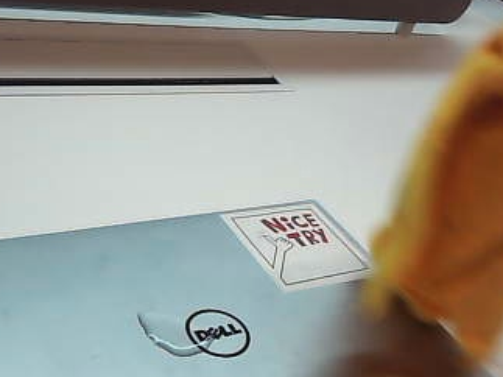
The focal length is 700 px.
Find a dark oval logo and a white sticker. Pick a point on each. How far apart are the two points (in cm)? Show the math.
Dark oval logo: at (218, 327), depth: about 42.5 cm
White sticker: at (295, 239), depth: about 52.0 cm
Difference across the image: about 8.2 cm
Depth difference = 52.0 - 42.5 = 9.5 cm
Distance = sqrt(difference across the image^2 + depth difference^2) = sqrt(8.2^2 + 9.5^2) = 12.5 cm
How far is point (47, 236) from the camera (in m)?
0.45
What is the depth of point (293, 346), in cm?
42.9
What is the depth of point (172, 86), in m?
0.70
